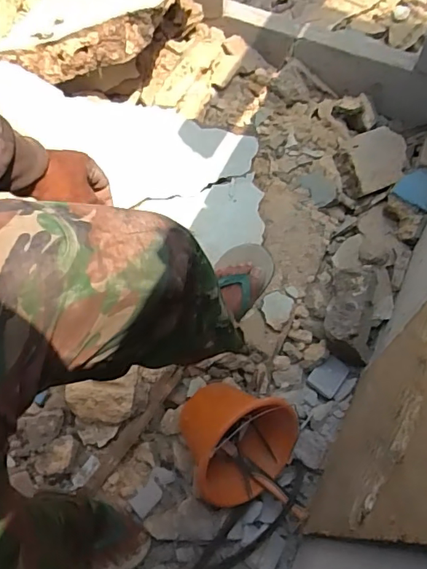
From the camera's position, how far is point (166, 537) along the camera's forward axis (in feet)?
3.382

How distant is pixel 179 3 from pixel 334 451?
1374 mm

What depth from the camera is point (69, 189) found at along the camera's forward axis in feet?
1.854

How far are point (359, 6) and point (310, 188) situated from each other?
3.027 feet

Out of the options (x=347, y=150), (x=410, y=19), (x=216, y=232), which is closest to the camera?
(x=216, y=232)

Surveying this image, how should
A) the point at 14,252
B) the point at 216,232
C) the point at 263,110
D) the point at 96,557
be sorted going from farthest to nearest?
the point at 263,110 > the point at 216,232 > the point at 96,557 > the point at 14,252

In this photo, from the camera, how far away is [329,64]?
1.569m

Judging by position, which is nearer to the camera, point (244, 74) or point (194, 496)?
point (194, 496)

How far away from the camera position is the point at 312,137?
59.89 inches

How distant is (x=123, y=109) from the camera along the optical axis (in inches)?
50.29

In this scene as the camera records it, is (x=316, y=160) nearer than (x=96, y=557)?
No

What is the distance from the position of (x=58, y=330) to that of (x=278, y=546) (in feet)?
2.982

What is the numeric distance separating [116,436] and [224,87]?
108.4 cm

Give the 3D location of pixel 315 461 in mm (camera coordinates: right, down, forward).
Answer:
(243, 421, 1149)

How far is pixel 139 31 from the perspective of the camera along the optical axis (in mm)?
1220

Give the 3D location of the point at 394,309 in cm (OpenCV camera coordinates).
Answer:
(47.6, 6.6, 127.8)

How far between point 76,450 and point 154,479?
0.206 meters

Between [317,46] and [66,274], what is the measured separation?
4.601 ft

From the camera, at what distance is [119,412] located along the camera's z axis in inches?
46.87

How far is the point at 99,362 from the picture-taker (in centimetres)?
60.8

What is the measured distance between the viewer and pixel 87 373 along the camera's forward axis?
63.3cm

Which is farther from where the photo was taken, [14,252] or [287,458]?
[287,458]

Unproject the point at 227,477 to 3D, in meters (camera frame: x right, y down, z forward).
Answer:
(0.031, 0.429, 1.073)
